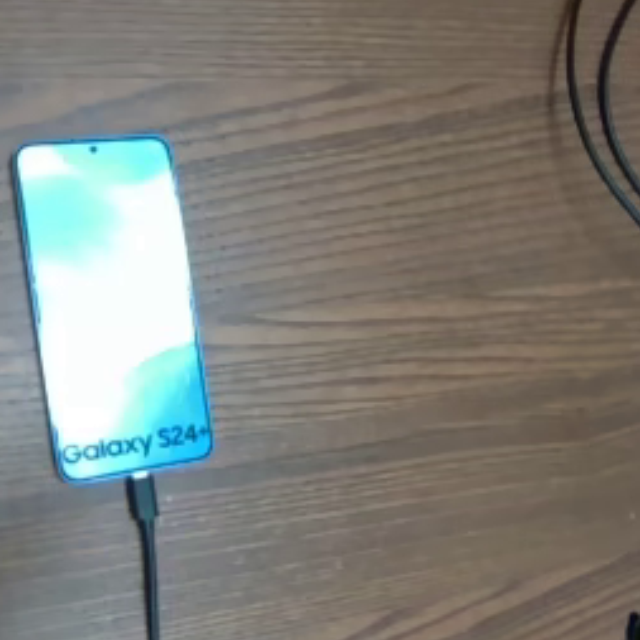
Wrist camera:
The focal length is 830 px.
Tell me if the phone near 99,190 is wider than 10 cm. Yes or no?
no

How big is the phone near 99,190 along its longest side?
15.6 cm

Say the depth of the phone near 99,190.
38.5 cm

